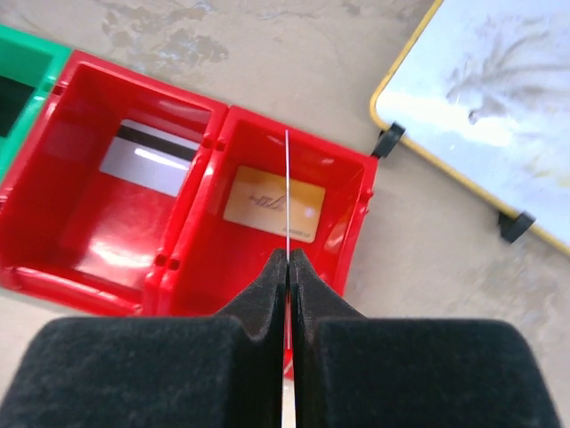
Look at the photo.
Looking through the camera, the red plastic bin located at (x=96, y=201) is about 30.5 cm away.
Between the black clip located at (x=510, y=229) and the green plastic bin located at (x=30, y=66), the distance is 44.2 cm.
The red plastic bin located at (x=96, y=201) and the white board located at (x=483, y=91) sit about 35.2 cm from each other.
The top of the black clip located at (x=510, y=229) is 3.4 cm above the table.
